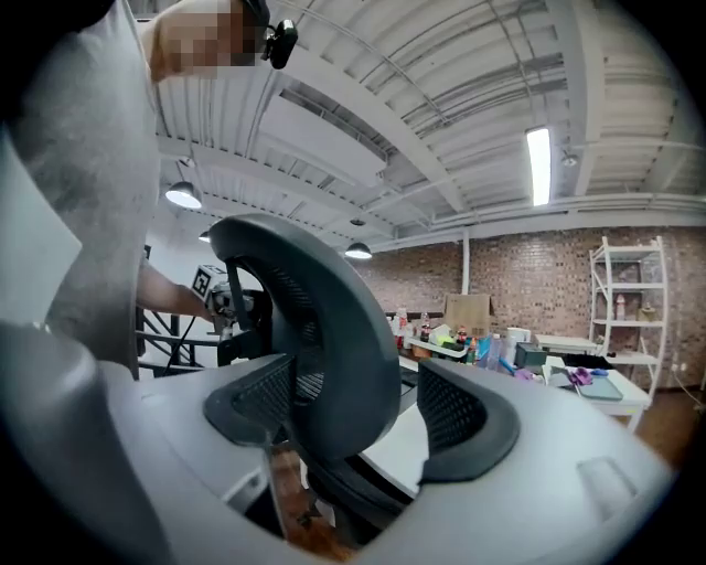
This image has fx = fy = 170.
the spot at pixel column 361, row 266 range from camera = 5.09 m
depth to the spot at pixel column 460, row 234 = 2.82 m
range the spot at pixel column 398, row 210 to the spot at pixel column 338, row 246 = 2.68 m
